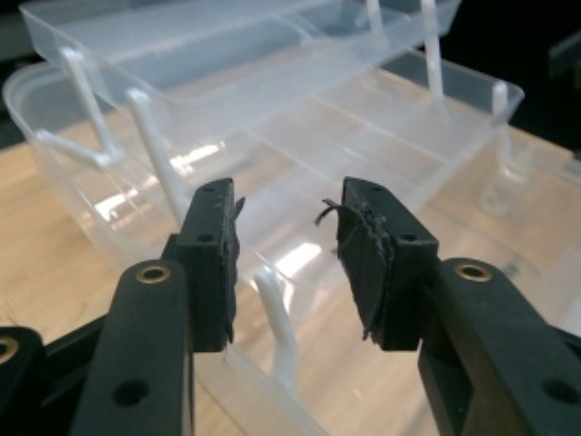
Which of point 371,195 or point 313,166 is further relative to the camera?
point 313,166

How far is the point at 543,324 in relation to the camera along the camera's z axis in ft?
0.21

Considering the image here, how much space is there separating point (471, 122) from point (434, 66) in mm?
58

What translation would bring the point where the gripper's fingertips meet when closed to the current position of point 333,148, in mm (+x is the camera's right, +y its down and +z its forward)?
(29, -52, 175)

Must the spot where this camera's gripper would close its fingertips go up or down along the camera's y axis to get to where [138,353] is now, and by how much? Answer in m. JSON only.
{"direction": "down", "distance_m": 0.017}

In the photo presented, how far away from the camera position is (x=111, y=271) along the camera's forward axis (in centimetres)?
32.8

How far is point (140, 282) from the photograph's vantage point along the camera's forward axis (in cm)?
6.9

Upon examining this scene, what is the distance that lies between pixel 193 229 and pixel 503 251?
0.40 m

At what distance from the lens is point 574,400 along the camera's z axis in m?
0.05

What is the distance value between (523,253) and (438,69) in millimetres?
201

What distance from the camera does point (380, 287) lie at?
86 millimetres

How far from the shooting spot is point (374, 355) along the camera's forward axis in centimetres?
30.6

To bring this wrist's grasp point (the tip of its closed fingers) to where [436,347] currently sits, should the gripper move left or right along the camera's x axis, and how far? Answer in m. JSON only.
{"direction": "right", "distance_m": 0.028}

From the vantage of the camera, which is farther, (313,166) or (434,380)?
(313,166)

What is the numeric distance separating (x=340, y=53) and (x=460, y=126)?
0.498ft

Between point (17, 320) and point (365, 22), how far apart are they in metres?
0.39

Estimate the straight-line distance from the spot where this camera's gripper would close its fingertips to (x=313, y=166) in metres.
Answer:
0.16

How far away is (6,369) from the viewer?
52mm

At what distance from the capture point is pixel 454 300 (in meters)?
0.07

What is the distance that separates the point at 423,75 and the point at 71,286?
1.174 ft

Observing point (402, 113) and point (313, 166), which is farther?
point (402, 113)

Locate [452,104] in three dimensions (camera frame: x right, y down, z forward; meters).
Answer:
(0.141, -0.099, 0.354)

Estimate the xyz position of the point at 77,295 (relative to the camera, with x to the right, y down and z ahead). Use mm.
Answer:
(-174, 63, 308)

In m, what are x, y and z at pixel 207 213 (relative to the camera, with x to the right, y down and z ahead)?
(-0.020, -0.001, 0.092)

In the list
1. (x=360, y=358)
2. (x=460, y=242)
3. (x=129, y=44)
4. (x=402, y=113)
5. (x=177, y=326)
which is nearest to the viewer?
(x=177, y=326)

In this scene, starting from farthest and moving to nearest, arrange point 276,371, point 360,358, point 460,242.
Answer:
point 460,242 → point 360,358 → point 276,371

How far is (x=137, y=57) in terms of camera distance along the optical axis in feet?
0.77
